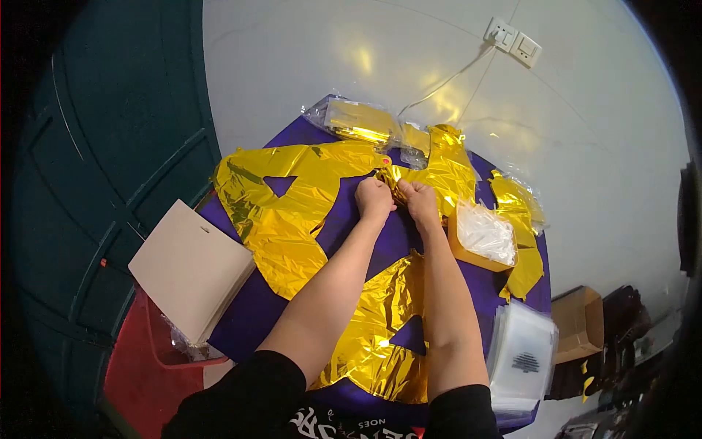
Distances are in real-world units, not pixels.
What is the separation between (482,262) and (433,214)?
5.86 inches

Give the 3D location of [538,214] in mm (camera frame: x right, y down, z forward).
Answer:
(624, -13, 573)

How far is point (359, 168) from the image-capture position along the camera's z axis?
518 mm

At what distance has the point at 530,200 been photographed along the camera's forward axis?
60.4 cm

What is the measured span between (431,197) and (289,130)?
408mm

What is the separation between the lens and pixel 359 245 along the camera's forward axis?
0.353m

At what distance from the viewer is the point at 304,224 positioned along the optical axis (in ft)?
1.344

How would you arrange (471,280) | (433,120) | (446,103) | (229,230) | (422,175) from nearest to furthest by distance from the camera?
(229,230), (471,280), (422,175), (446,103), (433,120)

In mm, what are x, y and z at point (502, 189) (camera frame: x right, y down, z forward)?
(479, -93, 610)

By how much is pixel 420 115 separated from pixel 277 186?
21.00 inches

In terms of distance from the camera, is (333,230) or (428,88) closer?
(333,230)

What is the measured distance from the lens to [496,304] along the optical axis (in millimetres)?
409

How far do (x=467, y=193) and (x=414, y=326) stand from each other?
380mm

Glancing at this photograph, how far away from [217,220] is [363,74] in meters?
0.649

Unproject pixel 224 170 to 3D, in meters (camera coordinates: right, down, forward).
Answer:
(-0.297, -0.109, 0.441)

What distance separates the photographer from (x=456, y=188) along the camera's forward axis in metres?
0.549

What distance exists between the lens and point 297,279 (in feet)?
1.161

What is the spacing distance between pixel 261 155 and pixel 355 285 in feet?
1.215

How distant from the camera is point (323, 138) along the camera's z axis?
0.568 m

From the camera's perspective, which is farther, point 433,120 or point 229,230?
point 433,120

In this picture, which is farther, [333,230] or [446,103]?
[446,103]

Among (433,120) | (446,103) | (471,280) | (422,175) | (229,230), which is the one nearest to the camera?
(229,230)

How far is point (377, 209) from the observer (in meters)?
0.391
